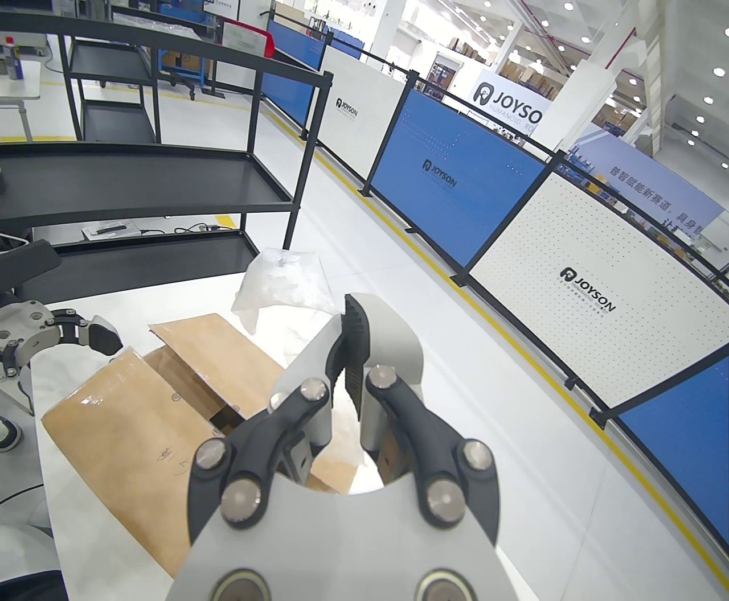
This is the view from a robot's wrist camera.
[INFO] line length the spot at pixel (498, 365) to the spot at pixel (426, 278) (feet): 3
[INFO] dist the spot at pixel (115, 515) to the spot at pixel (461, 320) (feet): 7
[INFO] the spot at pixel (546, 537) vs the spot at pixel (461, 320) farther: spot at pixel (461, 320)
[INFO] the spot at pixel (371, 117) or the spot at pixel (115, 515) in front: spot at pixel (115, 515)
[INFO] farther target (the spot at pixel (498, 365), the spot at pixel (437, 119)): spot at pixel (437, 119)
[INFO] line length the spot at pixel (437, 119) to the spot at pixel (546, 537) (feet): 9
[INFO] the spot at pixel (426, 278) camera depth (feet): 7
